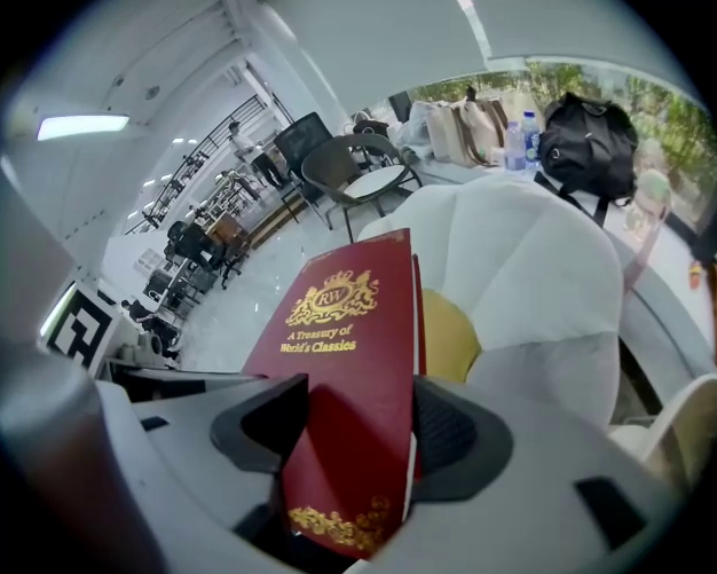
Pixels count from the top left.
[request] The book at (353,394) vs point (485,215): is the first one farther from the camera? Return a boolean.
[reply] false
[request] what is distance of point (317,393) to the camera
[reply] approx. 9.4 centimetres
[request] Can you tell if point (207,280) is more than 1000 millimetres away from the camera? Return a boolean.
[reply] true
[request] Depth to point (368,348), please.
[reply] approx. 10.0 centimetres
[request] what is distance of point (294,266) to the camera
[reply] approx. 154.3 centimetres
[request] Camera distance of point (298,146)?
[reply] approx. 124.9 centimetres
